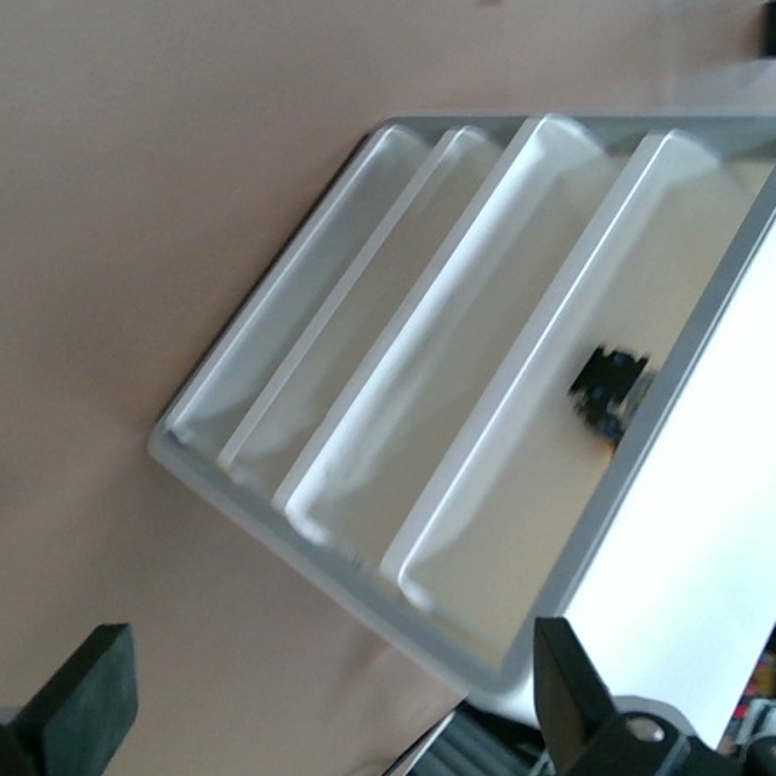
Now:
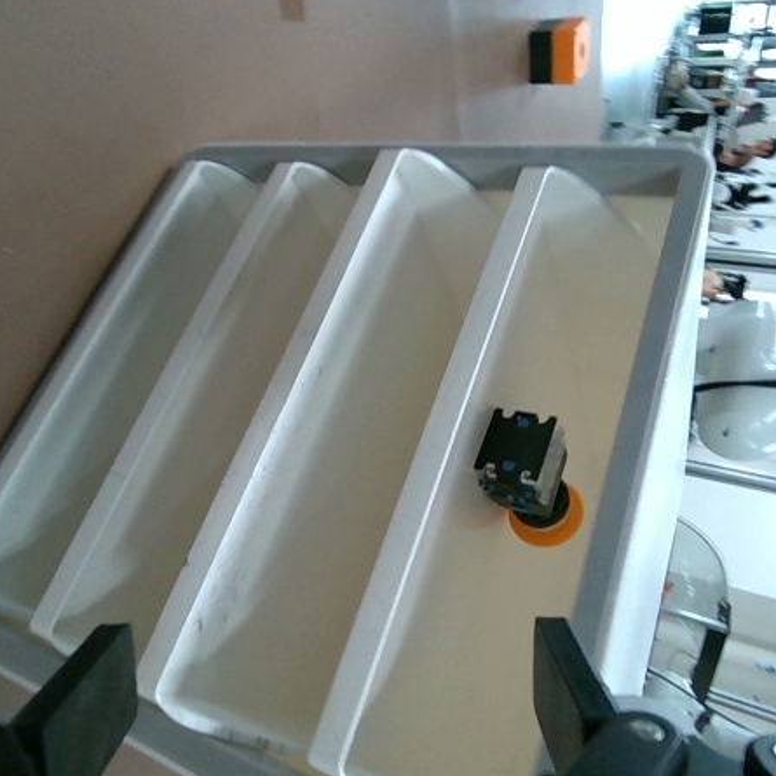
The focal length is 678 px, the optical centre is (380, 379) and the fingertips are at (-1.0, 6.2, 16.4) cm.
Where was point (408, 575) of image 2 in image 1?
[476, 456]
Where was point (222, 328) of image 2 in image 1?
[384, 258]
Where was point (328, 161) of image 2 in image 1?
[493, 127]
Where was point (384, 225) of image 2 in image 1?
[523, 181]
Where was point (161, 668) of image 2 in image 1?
[293, 492]
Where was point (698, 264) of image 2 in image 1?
out of view
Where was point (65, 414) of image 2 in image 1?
[264, 318]
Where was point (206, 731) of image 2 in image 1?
[318, 540]
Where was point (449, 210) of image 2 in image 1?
[585, 170]
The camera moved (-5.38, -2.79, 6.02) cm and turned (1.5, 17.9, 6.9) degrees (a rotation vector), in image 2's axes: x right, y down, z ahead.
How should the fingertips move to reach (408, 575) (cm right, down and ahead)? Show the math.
In image 1: (476, 456)
Lens distortion: small
Without the rotation = (476, 456) rotated by (-1.5, -17.9, -6.9) degrees = (273, 475)
Disparity in x = 273 − 408 = -135 px
Pixels from centre = 273 − 380 = -107 px
Depth = (focal length × move right − pixels from centre × move ahead) ÷ disparity = (678 × (-5.38) − (-107) × 6.02) ÷ (-135) = (-3647.64 − (-644.14)) ÷ (-135) = -3003.5 ÷ (-135) = 22.2 cm
Right of the camera = (x − centre x) × depth ÷ focal length = (408 − 380) × 22.2 ÷ 678 = 0.9 cm
Down from the camera = (y − centre y) × depth ÷ focal length = (575 − 379) × 22.2 ÷ 678 = 6.4 cm
Offset = (right, down, depth) − fingertips = (0.9, 6.4, 22.2) − (-1.0, 6.2, 16.4) = (1.9, 0.2, 5.8) cm
Would the fingertips close on that exact spot? no
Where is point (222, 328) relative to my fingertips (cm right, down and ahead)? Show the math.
In image 1: (384, 258)
Lens distortion: small
Without the rotation = (384, 258) rotated by (-1.5, -17.9, -6.9) degrees = (152, 284)
Disparity in x = 152 − 222 = -70 px
Pixels from centre = 152 − 380 = -228 px
Depth = (focal length × move right − pixels from centre × move ahead) ÷ disparity = (678 × (-5.38) − (-228) × 6.02) ÷ (-70) = (-3647.64 − (-1372.56)) ÷ (-70) = -2275.08 ÷ (-70) = 32.5 cm
Right of the camera = (x − centre x) × depth ÷ focal length = (222 − 380) × 32.5 ÷ 678 = -7.6 cm
Down from the camera = (y − centre y) × depth ÷ focal length = (328 − 379) × 32.5 ÷ 678 = -2.4 cm
Offset = (right, down, depth) − fingertips = (-7.6, -2.4, 32.5) − (-1.0, 6.2, 16.4) = (-6.6, -8.6, 16.1) cm
Would the fingertips close on that exact spot? no
